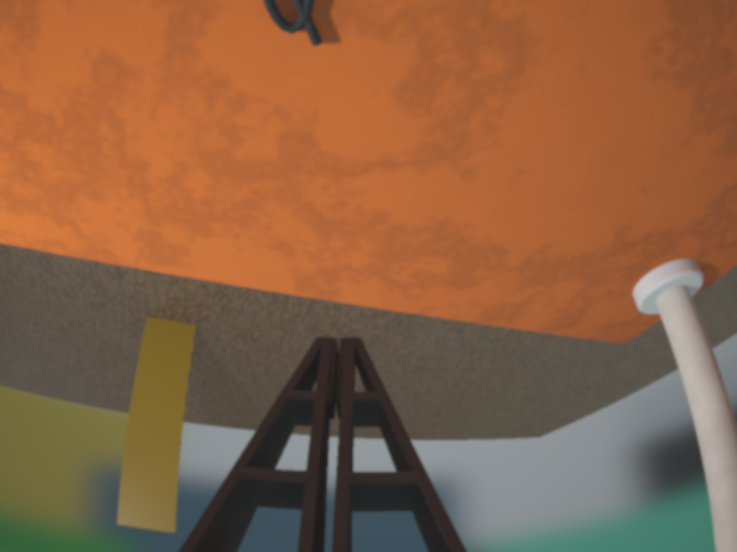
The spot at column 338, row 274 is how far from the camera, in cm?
In camera coordinates, the spot at column 338, row 274 has a depth of 38.7cm.

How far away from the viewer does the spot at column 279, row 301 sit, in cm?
In camera coordinates, the spot at column 279, row 301 has a depth of 216.7cm.

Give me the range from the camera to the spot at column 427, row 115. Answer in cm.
The range from the camera to the spot at column 427, row 115 is 25.2cm.

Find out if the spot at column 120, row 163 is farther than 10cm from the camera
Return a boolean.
True

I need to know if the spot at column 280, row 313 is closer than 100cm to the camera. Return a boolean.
False

